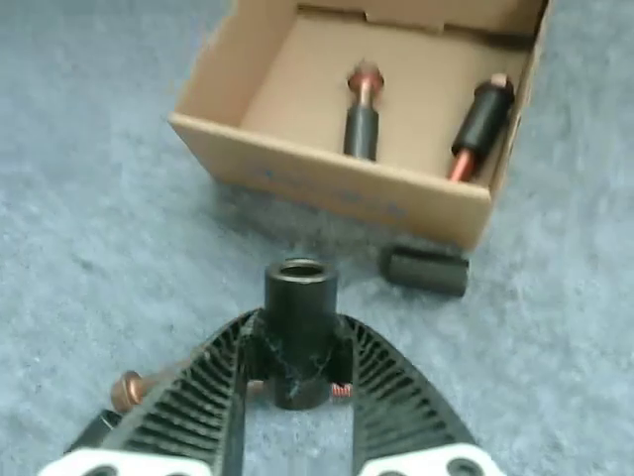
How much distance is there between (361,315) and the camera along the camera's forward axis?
8.38 inches

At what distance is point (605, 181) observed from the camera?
21.7 centimetres

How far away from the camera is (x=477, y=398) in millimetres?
190

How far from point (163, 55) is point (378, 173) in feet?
0.688

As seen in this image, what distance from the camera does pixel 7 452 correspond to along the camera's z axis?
217mm

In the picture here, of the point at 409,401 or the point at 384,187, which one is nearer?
the point at 409,401

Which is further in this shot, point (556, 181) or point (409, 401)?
point (556, 181)

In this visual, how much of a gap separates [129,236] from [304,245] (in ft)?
0.339

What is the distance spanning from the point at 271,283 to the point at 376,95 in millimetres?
184

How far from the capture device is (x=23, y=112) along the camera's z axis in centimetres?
31.2

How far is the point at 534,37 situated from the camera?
251 millimetres

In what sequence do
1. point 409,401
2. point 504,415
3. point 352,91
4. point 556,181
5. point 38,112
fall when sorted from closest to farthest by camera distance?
point 409,401 < point 504,415 < point 556,181 < point 352,91 < point 38,112

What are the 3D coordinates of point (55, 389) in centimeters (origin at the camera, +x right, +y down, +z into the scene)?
(-13.7, 7.6, 22.6)

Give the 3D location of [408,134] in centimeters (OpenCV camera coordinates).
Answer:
(4.4, -5.7, 24.6)

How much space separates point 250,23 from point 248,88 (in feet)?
0.115

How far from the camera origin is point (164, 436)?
0.082m

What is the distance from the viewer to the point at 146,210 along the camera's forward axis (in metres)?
0.260
